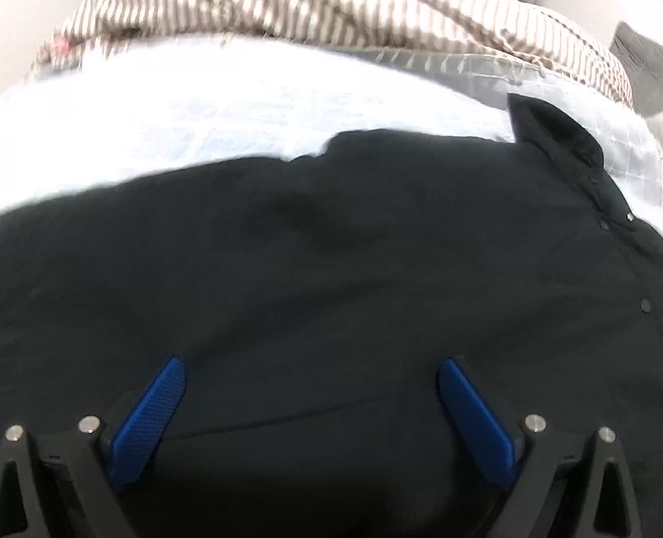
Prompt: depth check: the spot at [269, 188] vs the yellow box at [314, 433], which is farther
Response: No yellow box in this image

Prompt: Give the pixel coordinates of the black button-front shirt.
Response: [298, 285]

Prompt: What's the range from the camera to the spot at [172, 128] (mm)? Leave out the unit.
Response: 194

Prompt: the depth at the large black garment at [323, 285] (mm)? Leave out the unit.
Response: 130

